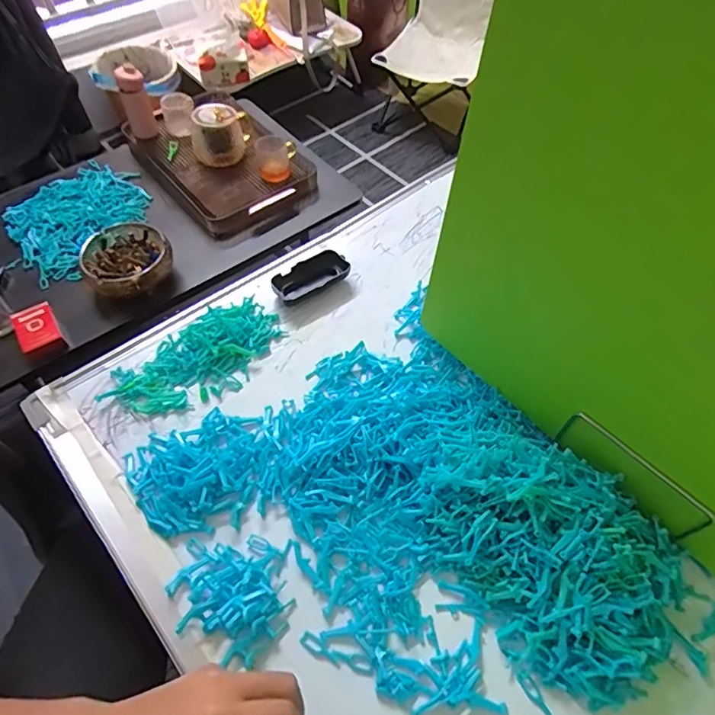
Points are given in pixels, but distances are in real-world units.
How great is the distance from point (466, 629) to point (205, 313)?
1.544 ft

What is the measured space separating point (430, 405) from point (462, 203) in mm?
220

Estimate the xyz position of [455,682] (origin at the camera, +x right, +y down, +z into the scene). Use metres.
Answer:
(0.084, 0.280, 0.434)

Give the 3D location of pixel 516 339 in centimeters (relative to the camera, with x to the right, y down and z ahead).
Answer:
(18.1, -2.0, 57.4)

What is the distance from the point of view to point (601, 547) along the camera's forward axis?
447 millimetres

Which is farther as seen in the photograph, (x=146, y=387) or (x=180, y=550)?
(x=146, y=387)

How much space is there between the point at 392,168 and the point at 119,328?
1.199 metres

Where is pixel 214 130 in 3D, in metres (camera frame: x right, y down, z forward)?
(-0.263, -0.418, 0.929)

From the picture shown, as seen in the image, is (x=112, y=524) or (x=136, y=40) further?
(x=136, y=40)

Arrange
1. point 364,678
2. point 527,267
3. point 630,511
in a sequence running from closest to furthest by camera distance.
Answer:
point 364,678 → point 630,511 → point 527,267

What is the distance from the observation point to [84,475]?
532mm

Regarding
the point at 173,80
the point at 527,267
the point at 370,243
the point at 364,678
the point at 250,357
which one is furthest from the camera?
the point at 173,80

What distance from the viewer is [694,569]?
504mm

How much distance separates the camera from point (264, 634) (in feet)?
1.476

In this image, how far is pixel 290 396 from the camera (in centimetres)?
59.7

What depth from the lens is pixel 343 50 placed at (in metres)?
1.673

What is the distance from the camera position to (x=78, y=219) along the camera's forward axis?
93.9 cm

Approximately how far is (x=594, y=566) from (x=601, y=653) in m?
0.070

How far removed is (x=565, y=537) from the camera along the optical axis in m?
0.456

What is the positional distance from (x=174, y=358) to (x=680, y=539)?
57.8 centimetres

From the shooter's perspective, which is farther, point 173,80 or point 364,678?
point 173,80

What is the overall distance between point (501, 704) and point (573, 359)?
35.2cm

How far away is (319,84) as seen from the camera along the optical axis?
69.71 inches
